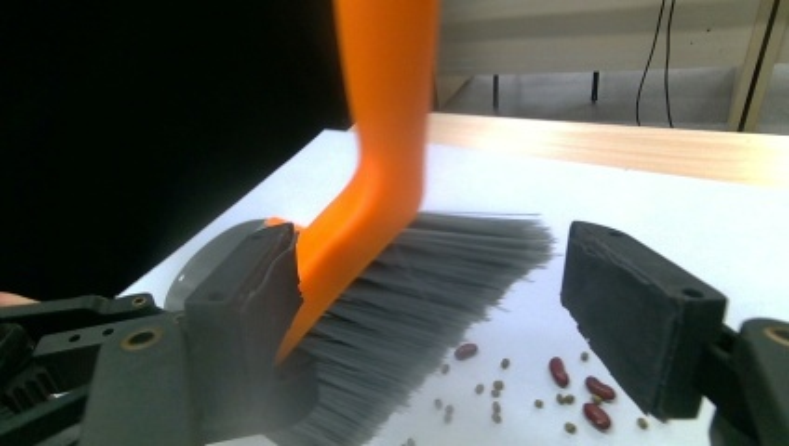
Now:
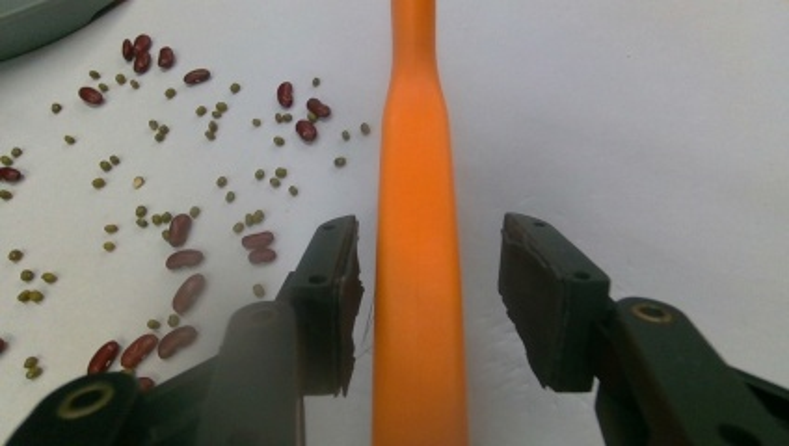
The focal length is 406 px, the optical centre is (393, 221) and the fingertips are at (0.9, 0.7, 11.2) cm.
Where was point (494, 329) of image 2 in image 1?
out of view
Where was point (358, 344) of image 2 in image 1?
out of view
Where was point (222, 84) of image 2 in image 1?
[491, 359]
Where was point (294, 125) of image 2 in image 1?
[581, 408]
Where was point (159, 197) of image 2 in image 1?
out of view
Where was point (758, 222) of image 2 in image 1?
out of view
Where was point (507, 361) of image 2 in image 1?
out of view
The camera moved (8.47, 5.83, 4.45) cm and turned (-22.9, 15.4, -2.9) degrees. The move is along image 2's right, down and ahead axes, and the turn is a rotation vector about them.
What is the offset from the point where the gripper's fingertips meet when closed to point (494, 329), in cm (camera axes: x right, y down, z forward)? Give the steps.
Same point in image 1: out of view, so can't triangulate
Depth ≈ 16.2 cm
Right of the camera = (x - centre x) × depth / focal length = (494 - 393) × 16.2 / 406 = 4.0 cm
Down from the camera = (y - centre y) × depth / focal length = (329 - 221) × 16.2 / 406 = 4.3 cm
Offset = (right, down, depth) - fingertips = (4.0, 4.3, 16.2) - (0.9, 0.7, 11.2) = (3.1, 3.6, 5.0) cm
If I closed now, would that point be between the fingertips? no
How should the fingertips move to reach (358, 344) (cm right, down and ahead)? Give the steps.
Same point in image 1: out of view, so can't triangulate
Depth ≈ 16.2 cm
Right of the camera = (x - centre x) × depth / focal length = (358 - 393) × 16.2 / 406 = -1.4 cm
Down from the camera = (y - centre y) × depth / focal length = (344 - 221) × 16.2 / 406 = 4.9 cm
Offset = (right, down, depth) - fingertips = (-1.4, 4.9, 16.2) - (0.9, 0.7, 11.2) = (-2.3, 4.2, 5.0) cm
If I closed now, would that point be between the fingertips? no
